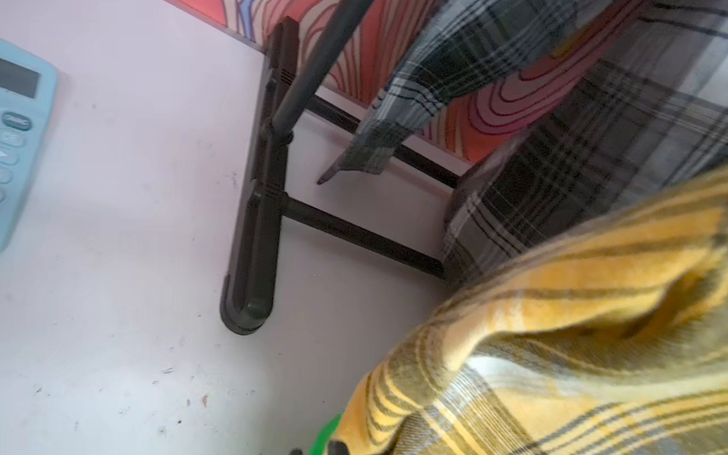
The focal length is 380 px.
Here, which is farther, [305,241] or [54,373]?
[305,241]

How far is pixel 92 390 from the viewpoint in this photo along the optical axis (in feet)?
0.71

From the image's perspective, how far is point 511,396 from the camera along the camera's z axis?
0.15m

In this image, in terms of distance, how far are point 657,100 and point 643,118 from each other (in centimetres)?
1.1

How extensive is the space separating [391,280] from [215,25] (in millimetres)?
367

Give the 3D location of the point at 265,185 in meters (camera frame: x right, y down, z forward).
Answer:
(-0.094, -0.036, 0.349)

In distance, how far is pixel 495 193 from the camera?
1.252ft

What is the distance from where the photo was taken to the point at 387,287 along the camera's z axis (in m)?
0.43

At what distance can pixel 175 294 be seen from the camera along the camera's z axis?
0.918 ft

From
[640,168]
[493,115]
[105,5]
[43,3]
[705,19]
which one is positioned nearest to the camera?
[705,19]

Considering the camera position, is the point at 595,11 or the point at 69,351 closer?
the point at 69,351

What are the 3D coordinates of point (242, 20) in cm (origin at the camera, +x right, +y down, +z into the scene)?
(-16.2, -25.3, 49.7)

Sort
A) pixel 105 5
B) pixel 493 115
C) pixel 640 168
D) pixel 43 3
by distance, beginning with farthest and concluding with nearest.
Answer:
pixel 493 115
pixel 105 5
pixel 43 3
pixel 640 168

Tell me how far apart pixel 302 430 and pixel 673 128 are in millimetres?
319

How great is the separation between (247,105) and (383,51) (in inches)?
8.93

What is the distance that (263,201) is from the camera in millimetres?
340

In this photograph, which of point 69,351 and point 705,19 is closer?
point 69,351

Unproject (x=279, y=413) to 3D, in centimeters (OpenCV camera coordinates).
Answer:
(-6.9, 14.2, 29.0)

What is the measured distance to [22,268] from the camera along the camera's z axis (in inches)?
8.70

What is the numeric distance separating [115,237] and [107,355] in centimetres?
8.8

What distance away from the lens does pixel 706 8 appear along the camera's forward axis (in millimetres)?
259

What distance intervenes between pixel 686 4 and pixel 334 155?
1.032ft

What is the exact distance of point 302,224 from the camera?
0.40 meters
